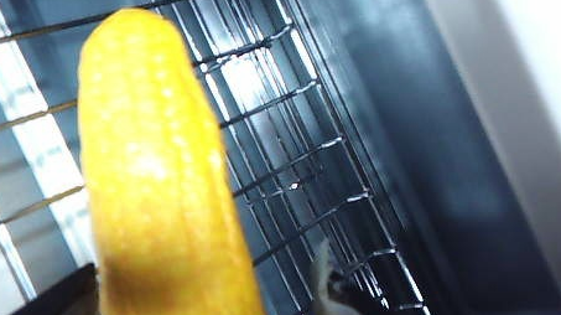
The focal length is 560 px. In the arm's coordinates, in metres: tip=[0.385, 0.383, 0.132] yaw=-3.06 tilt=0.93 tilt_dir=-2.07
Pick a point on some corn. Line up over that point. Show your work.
Corn: pixel (170, 247)
Spot straight below the gripper: (209, 278)
Gap right in the image ≈ -0.015 m
Gap up in the image ≈ 0.004 m
Image right, in the arm's axes = (cos(yaw), sin(yaw)) = (cos(-3.06), sin(-3.06)) = (-0.997, -0.082)
Image up, in the arm's axes = (-sin(yaw), cos(yaw)) = (0.082, -0.997)
Move = gap right × image right + gap up × image up = -0.015 × (-0.997, -0.082) + 0.004 × (0.082, -0.997) = (0.015, -0.003) m
New position = tip + move = (0.385, 0.383) + (0.015, -0.003) = (0.400, 0.380) m
Length of the move = √(0.015² + (-0.003)²) = 0.015 m
Lined up already (within 0.02 m)? 0.015 < 0.02, so yes
